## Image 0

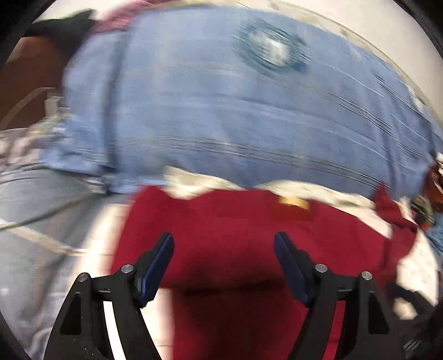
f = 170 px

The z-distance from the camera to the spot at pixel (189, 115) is 13.3 inches.
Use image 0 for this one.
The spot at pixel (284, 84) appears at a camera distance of 13.2 inches.
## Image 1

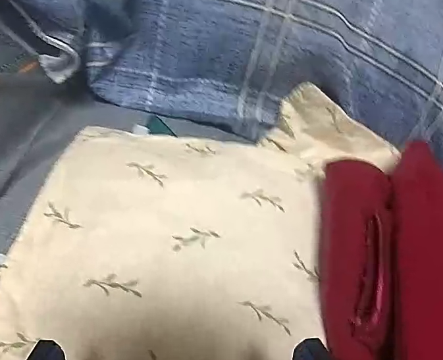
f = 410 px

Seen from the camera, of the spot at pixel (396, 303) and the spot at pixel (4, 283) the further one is the spot at pixel (396, 303).
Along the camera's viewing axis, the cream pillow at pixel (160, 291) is 6.0 inches out.
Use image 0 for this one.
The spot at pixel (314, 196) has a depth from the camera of 13.1 inches.
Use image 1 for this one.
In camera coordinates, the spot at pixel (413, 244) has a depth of 7.1 inches.
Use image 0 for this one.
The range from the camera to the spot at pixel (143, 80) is 12.3 inches.
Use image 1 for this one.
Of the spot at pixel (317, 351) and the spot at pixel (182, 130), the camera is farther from the spot at pixel (182, 130).
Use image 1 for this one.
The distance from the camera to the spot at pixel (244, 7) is 10.9 inches.
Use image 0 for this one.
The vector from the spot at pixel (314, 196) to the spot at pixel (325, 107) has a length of 9.2 inches.
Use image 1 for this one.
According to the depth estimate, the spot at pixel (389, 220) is 7.9 inches from the camera.
